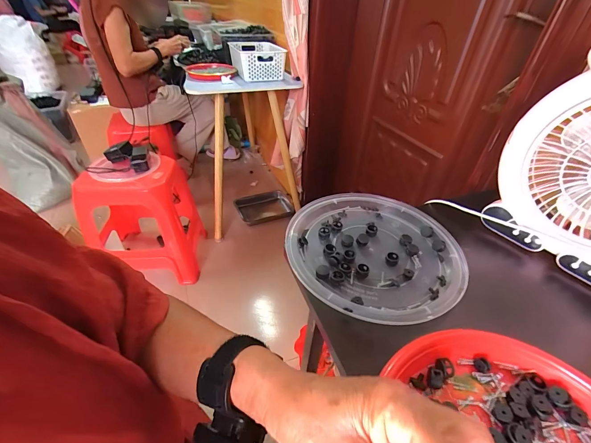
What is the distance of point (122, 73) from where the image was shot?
1.152 metres

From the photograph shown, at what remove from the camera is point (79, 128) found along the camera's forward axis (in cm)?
156.5

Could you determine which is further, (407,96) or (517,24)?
(407,96)

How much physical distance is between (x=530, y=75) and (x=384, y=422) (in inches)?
24.99

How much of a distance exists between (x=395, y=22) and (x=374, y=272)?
118.4 cm

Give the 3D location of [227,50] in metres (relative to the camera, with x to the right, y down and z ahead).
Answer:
(-0.304, -0.771, 1.291)

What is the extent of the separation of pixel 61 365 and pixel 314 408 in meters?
0.165

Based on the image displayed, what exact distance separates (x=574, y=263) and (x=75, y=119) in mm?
2029

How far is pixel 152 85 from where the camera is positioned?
129.6cm

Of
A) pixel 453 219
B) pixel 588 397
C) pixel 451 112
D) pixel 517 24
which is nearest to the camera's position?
pixel 588 397

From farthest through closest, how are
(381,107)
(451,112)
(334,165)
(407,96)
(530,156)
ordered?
(334,165) > (381,107) > (407,96) > (451,112) > (530,156)

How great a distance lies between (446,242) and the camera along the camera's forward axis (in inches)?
16.13

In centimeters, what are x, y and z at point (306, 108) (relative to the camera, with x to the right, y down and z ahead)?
(5.1, -50.3, 128.3)

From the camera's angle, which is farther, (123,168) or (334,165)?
(334,165)

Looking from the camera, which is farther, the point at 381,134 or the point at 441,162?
the point at 381,134

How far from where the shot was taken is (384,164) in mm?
1280

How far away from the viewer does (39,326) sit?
0.570 ft

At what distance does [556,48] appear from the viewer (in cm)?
46.3

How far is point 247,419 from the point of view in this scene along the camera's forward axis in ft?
0.710

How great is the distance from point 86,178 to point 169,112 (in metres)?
0.589

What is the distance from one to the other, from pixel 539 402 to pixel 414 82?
40.54 inches

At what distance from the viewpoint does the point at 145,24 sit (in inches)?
89.11

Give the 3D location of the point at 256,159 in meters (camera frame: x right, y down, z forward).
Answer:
(-0.282, -0.442, 2.053)
